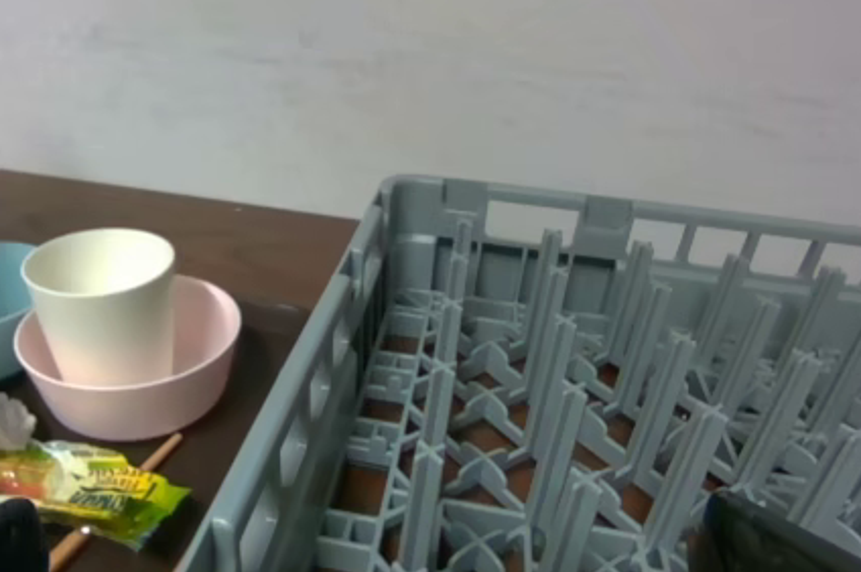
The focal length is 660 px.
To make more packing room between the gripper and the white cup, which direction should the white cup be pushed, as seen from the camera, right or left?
Left

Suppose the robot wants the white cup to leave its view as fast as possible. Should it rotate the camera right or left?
Right

